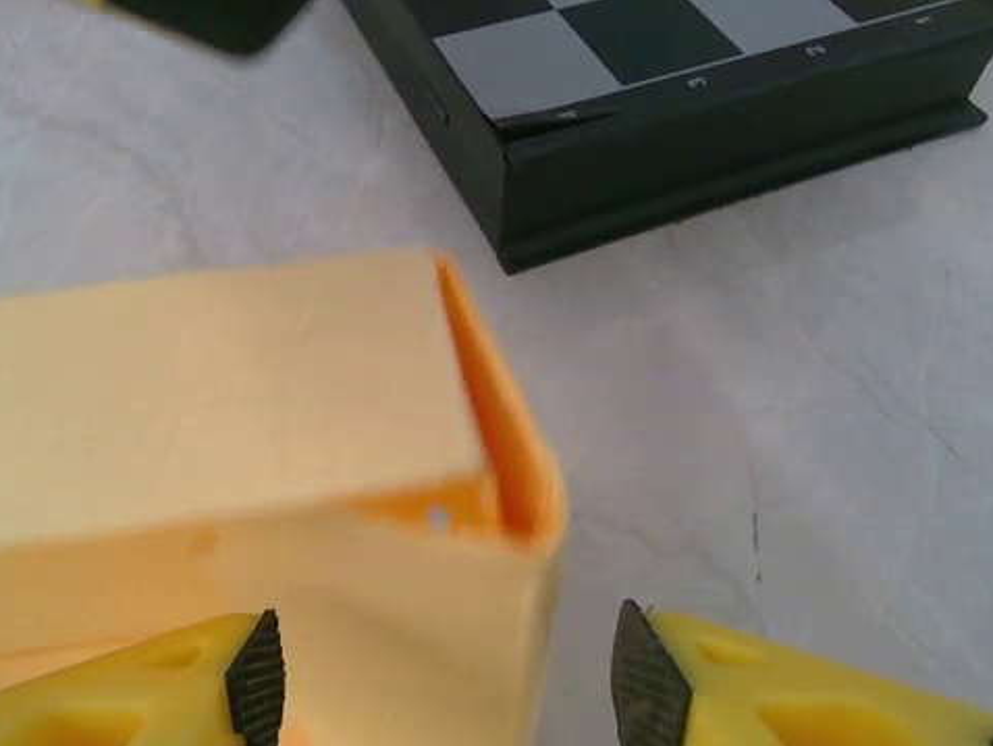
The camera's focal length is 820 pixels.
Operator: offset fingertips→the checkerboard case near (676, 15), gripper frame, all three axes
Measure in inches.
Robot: Right by 2.7 inches, up by 2.2 inches, forward by 7.6 inches.
